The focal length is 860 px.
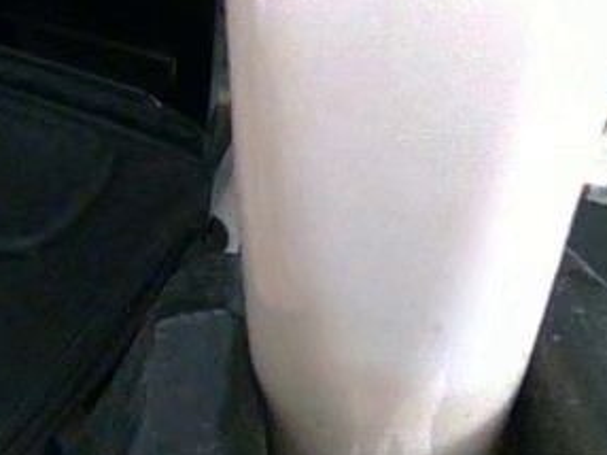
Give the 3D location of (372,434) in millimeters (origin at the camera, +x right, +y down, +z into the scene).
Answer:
(5, 16, 65)

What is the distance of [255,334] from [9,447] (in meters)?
0.59

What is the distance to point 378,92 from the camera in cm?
5.5

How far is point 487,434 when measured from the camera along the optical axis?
68mm

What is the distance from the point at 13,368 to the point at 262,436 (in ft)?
2.04

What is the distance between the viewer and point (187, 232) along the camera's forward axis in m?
0.79

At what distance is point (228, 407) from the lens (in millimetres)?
63

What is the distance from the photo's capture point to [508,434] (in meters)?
0.07

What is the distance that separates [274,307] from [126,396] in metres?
0.01

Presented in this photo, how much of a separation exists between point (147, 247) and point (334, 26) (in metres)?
0.72

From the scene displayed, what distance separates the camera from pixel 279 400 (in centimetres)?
6.7

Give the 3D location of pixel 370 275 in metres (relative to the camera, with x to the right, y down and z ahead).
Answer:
(0.004, 0.003, 0.058)

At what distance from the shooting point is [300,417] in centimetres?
6.6

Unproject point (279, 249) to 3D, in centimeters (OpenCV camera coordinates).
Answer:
(-0.2, 0.2, 6.1)

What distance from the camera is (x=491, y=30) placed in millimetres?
53

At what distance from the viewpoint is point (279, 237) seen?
0.06 meters

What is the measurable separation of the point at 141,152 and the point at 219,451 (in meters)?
0.80
